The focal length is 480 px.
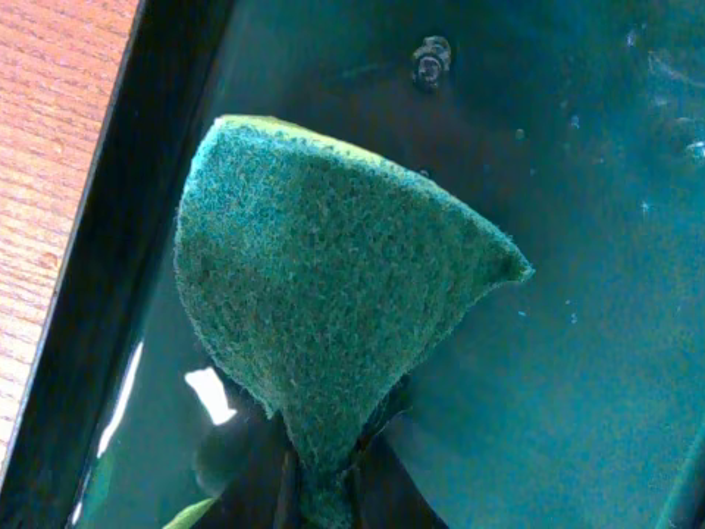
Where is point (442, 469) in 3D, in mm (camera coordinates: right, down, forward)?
(26, 60, 141)

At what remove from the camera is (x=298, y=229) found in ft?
0.260

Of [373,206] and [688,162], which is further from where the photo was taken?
[688,162]

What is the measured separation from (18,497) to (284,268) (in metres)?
0.117

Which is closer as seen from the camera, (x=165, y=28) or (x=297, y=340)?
(x=297, y=340)

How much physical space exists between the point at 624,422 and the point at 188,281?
13.2 cm

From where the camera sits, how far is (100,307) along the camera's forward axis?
126 millimetres

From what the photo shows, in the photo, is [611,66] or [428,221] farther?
[611,66]

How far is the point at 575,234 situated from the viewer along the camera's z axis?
136 millimetres

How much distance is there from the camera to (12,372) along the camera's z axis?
0.131 metres

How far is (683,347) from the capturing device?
5.62 inches

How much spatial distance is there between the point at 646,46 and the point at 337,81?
84 millimetres

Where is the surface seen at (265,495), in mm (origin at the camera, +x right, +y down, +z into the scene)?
(-11, 30, 60)

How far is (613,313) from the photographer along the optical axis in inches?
5.51

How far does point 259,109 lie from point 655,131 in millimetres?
108

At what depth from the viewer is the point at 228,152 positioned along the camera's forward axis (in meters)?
0.081

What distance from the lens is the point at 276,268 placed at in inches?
3.16

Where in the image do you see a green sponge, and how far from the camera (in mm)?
[319, 281], 80 mm
